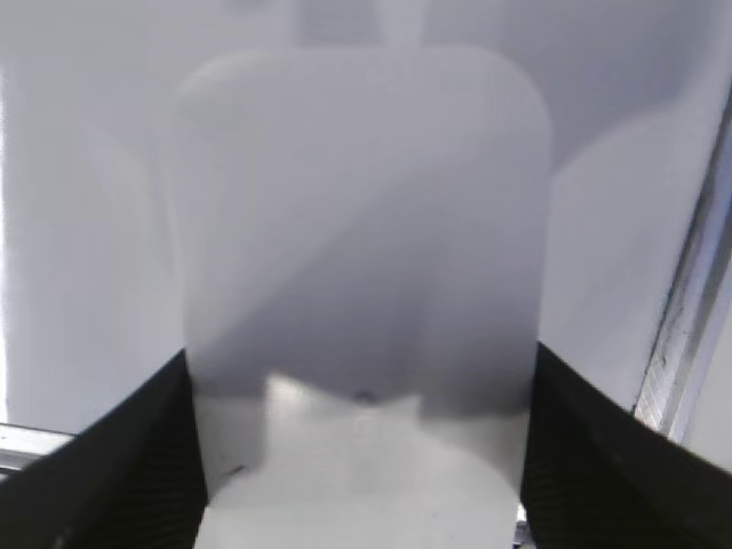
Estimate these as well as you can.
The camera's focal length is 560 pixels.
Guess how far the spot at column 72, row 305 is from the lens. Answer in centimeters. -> 20 centimeters
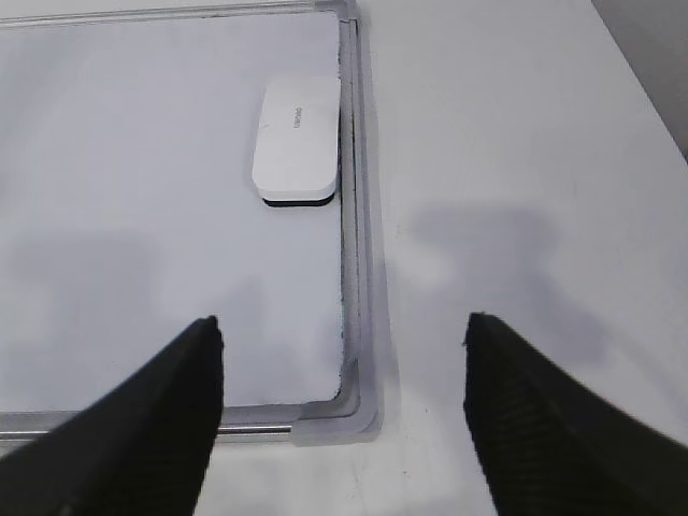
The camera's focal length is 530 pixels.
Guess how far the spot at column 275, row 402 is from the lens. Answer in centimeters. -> 30 centimeters
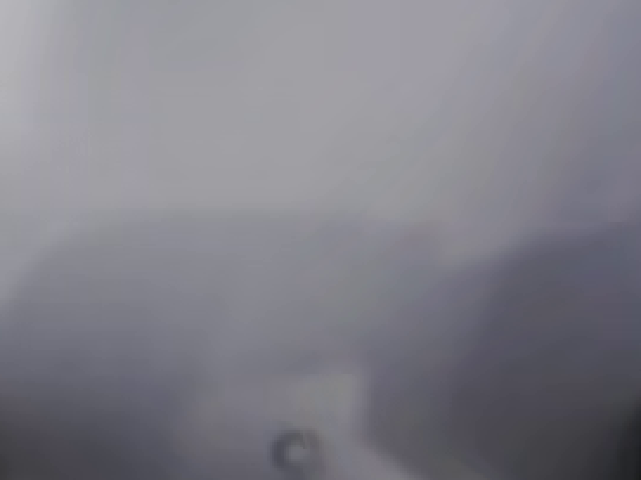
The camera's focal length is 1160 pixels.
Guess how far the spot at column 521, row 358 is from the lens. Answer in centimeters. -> 10 centimeters
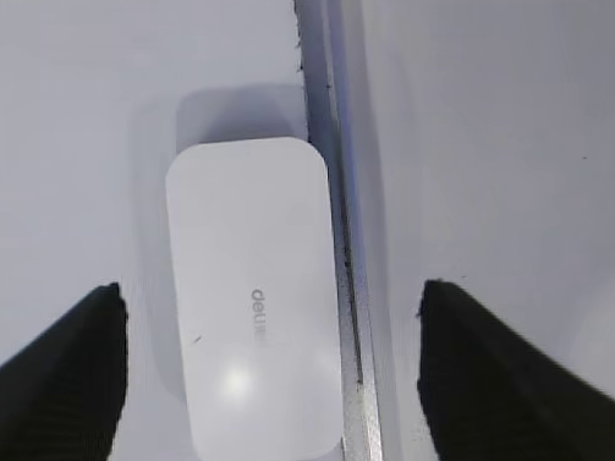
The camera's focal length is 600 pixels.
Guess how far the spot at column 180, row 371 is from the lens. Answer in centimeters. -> 27 centimeters
